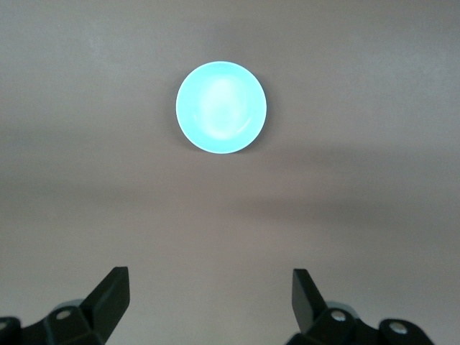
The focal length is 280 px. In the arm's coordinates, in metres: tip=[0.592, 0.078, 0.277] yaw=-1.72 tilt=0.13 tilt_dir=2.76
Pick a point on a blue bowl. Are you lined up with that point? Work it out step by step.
Blue bowl: at (221, 102)
Going straight down, the gripper lands at: (228, 168)
Offset right in the image ≈ -0.009 m
Offset up in the image ≈ 0.100 m
Image right, in the arm's axes = (cos(yaw), sin(yaw)) = (cos(-1.72), sin(-1.72)) = (-0.149, -0.989)
Image up, in the arm's axes = (-sin(yaw), cos(yaw)) = (0.989, -0.149)
Move = offset right × image right + offset up × image up = -0.009 × (-0.149, -0.989) + 0.100 × (0.989, -0.149) = (0.100, -0.006) m
New position = tip + move = (0.592, 0.078) + (0.100, -0.006) = (0.692, 0.072) m
Length of the move = √(0.100² + (-0.006)²) = 0.100 m
Lined up (within 0.02 m)? 0.100 ≥ 0.02, so no
